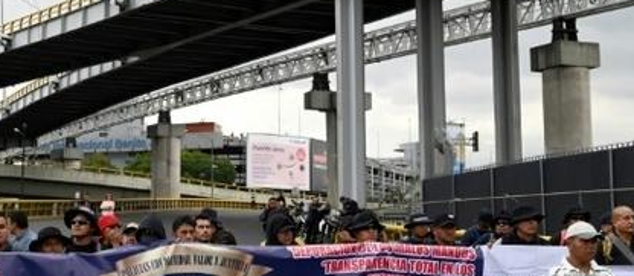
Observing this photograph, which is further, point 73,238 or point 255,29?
point 255,29

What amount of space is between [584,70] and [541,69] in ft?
5.27

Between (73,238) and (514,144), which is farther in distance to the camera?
(514,144)

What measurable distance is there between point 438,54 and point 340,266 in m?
38.0

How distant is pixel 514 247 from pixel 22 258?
425 cm

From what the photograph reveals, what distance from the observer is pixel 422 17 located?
1821 inches

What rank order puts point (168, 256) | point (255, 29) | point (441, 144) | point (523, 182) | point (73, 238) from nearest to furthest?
1. point (168, 256)
2. point (73, 238)
3. point (523, 182)
4. point (441, 144)
5. point (255, 29)

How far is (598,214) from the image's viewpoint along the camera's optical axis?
97.8 feet

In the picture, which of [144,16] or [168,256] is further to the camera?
[144,16]

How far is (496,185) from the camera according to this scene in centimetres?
3630

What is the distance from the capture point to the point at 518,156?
154ft

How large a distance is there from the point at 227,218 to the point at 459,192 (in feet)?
56.6

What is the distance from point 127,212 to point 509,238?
172 feet

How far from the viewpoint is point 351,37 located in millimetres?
44114

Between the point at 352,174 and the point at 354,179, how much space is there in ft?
0.65

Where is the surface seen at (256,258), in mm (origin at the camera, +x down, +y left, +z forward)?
(880, 442, 9058)

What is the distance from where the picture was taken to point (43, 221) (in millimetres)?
49238

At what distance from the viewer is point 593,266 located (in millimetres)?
8431

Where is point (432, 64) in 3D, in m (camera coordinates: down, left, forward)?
(-2.74, -4.28, 46.87)

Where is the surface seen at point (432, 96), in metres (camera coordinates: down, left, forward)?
(-1.54, -4.27, 46.83)

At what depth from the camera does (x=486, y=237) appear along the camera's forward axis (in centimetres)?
1316

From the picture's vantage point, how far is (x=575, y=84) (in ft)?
159

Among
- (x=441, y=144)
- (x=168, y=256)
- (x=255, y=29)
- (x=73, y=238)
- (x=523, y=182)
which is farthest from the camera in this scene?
(x=255, y=29)
